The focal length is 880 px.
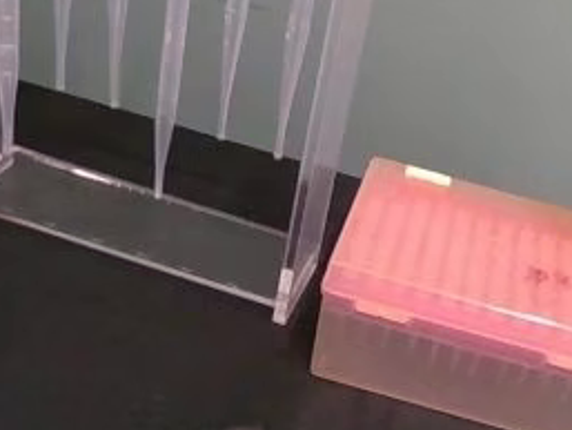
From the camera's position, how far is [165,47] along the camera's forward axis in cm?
33.3

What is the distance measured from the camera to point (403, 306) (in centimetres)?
31.0

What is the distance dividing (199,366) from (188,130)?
172 mm

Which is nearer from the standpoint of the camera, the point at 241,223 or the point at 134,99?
the point at 241,223

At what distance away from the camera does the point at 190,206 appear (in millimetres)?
403

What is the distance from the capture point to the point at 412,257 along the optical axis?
322 millimetres

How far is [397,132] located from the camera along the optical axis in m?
0.80

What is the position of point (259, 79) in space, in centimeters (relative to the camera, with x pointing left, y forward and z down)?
(2.3, 79.2, -12.3)

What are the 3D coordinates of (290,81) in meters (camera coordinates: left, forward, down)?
(-0.002, 0.330, -0.051)

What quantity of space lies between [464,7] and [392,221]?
0.43m

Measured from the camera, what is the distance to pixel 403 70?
76.2 centimetres

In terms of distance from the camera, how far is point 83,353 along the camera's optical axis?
1.086 ft

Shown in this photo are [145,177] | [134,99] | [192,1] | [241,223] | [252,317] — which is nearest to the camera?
[252,317]

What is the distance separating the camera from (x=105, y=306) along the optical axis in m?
0.35

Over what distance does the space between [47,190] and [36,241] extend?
0.03 meters

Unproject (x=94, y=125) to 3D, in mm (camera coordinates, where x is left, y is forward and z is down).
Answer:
(98, 463, -46)

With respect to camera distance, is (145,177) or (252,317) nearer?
(252,317)

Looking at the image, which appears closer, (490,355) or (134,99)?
(490,355)

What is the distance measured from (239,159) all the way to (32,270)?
0.438 feet

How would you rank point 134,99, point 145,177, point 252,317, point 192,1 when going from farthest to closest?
point 134,99, point 192,1, point 145,177, point 252,317

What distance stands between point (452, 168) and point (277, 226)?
412mm

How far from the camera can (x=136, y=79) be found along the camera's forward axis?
0.82 metres

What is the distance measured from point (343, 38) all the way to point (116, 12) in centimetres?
8.8
